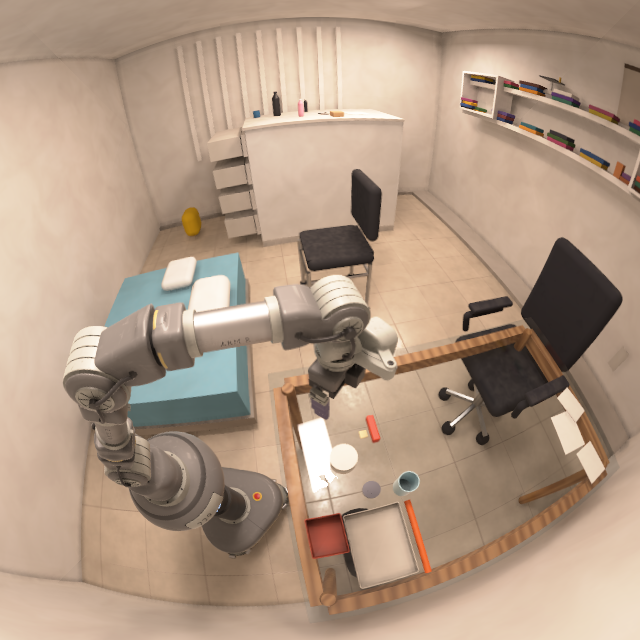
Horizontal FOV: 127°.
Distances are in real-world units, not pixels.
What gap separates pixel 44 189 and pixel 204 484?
2.392 metres

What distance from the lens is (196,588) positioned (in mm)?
1015

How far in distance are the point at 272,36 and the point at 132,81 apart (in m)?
1.818

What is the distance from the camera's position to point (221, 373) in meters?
1.489

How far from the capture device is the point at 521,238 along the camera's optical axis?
2.494 metres

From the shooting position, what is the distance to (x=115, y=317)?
183.3 centimetres

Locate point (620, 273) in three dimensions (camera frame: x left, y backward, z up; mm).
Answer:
(-2379, -1363, 368)

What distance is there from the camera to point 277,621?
0.711 metres

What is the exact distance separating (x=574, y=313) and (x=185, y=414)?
2.129 meters

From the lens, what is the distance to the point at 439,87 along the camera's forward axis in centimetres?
292.6

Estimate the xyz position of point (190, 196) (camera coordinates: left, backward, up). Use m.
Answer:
(1.851, -3.574, 1.765)

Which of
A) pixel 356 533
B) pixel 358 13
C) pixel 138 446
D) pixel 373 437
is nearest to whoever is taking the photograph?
pixel 138 446

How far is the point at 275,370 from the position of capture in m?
2.062

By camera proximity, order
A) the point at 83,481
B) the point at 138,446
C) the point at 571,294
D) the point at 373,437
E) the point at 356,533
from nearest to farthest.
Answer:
the point at 138,446 < the point at 356,533 < the point at 373,437 < the point at 571,294 < the point at 83,481

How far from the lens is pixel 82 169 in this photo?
1.784 m

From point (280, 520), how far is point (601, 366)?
9.241 ft

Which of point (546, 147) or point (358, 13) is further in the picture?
point (358, 13)

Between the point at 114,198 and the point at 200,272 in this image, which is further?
the point at 114,198

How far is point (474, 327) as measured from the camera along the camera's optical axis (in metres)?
2.252

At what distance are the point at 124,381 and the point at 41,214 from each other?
7.503 ft

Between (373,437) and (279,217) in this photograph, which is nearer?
(373,437)

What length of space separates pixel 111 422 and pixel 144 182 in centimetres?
414.7

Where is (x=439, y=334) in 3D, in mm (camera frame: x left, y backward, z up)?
(-979, -2222, -119)
